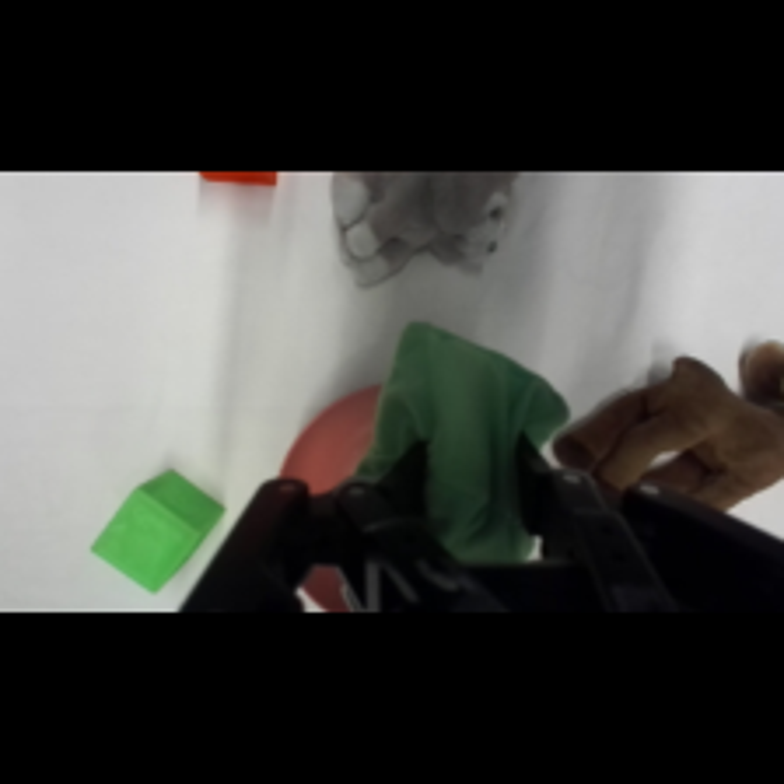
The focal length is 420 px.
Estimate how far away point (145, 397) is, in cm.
34.0
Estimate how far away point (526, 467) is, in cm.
13.5
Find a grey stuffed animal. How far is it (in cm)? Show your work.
Position in the image: (386, 218)
Endpoints: (341, 229), (502, 229)
Size in the image = 502 - 341 = 161 px
Real size ≈ 10.6 cm
Distance = focal length · real size / size in the image = 420 · 10.6 / 161 = 27.7 cm
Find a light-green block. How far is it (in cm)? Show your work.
Position in the image: (155, 533)
Endpoints: (124, 504), (191, 554)
Size in the image = √((191 - 124)² + (554 - 504)²) = 84 px
Real size ≈ 5.8 cm
Distance = focal length · real size / size in the image = 420 · 5.8 / 84 = 29.0 cm
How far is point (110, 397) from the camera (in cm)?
34.0
